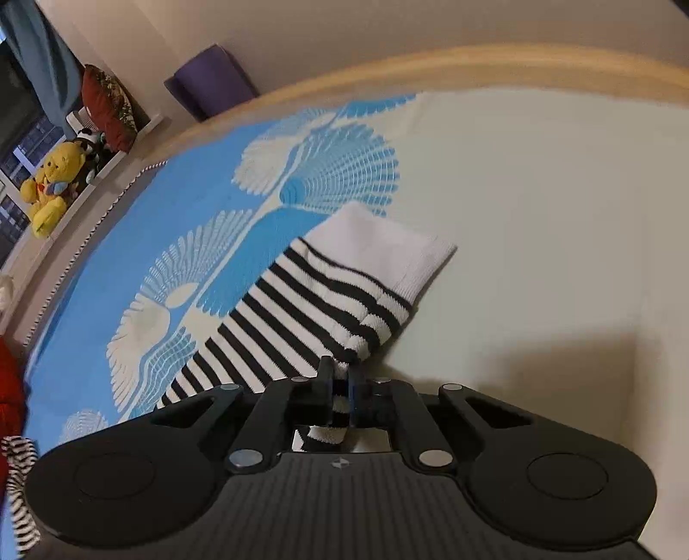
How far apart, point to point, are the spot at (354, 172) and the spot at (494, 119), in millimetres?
144 millimeters

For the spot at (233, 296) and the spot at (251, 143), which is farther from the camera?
the spot at (251, 143)

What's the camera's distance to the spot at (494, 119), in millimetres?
243 millimeters

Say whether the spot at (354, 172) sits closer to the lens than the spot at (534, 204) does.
no

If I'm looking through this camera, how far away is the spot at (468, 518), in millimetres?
40 millimeters

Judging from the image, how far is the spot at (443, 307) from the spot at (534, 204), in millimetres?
95 millimeters

